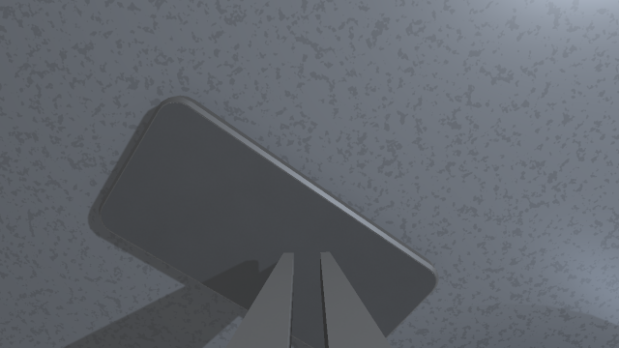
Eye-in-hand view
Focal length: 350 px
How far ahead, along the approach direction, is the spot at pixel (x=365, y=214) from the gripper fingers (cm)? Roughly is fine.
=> 2 centimeters
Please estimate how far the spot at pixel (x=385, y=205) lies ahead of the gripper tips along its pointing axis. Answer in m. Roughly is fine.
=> 0.02 meters
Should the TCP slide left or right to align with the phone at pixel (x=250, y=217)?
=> left
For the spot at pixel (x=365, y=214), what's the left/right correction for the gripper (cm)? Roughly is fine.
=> right: 3 centimeters
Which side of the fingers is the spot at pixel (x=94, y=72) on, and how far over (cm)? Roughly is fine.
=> left: 9 centimeters
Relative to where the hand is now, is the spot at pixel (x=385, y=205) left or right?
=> right
